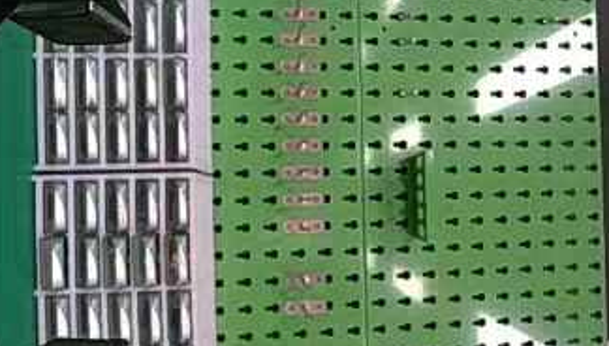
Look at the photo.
The estimated depth of the spot at pixel column 215, row 226 from the camera is 74.9 centimetres.
Seen from the camera, the spot at pixel column 540, row 10 lies at a depth of 80.3 centimetres.
The spot at pixel column 151, row 6 lies at a distance from the spot at pixel column 608, row 211 of about 98.4 centimetres.
The z-distance from the camera to the spot at pixel column 151, row 6 is 61.3 centimetres.
From the viewpoint of this photo, the spot at pixel column 390, row 110 is 77.6 centimetres away.
The image puts the spot at pixel column 608, row 211 at a depth of 85.4 centimetres.
Between the spot at pixel column 508, row 42 and the spot at pixel column 36, row 213, the nearer to the camera turns out to be the spot at pixel column 36, row 213.
